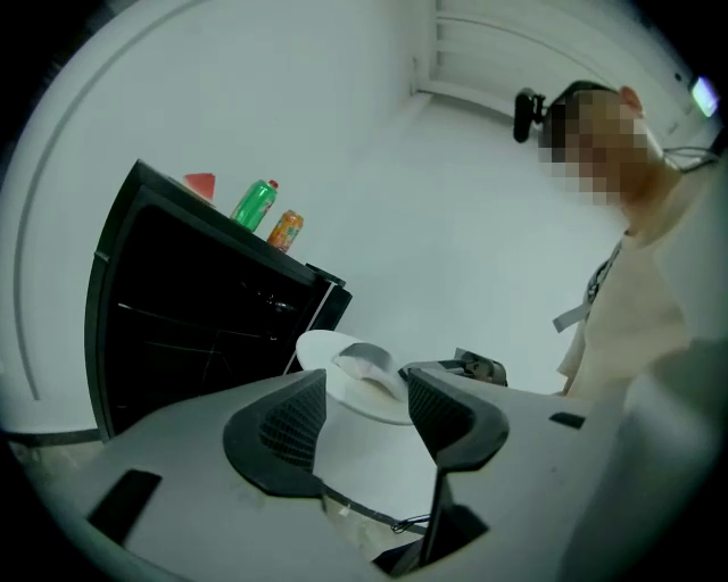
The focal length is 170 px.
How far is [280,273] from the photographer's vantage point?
0.907 feet

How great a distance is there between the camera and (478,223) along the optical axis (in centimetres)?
69.5

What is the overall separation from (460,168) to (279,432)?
1.156 metres

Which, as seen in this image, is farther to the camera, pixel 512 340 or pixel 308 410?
pixel 512 340

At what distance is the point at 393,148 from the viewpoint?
2.783 ft

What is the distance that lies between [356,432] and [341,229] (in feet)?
3.036

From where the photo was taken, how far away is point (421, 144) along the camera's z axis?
2.727 ft

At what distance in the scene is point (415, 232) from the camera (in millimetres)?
731

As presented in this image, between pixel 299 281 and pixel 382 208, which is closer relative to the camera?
pixel 299 281

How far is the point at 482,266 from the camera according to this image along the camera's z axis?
65.9 cm

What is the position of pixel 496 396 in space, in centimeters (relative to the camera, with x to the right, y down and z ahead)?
(4.6, 3.8, 4.7)

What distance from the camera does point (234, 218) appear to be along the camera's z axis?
292 mm

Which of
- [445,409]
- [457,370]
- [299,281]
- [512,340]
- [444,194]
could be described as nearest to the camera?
[445,409]

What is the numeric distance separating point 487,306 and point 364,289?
52.2 centimetres

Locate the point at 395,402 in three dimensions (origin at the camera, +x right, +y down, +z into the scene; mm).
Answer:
(25, 101, 136)

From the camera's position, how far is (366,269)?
73.3 cm

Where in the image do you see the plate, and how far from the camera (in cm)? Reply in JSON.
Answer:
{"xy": [342, 380], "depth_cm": 13.7}

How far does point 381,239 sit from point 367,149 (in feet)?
1.984
